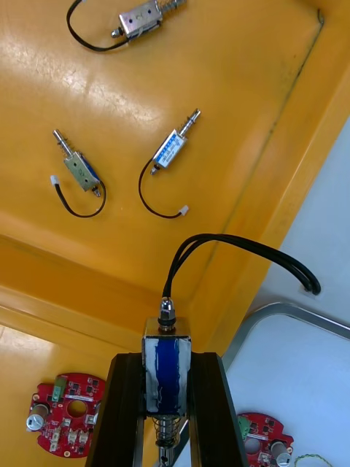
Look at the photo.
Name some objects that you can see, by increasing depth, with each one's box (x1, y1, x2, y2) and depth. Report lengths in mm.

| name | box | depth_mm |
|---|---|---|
| yellow plastic bin | [0, 0, 350, 467] | 230 |
| red circuit board | [31, 373, 105, 458] | 286 |
| metal tray | [223, 303, 350, 465] | 299 |
| red circuit board | [239, 413, 294, 467] | 303 |

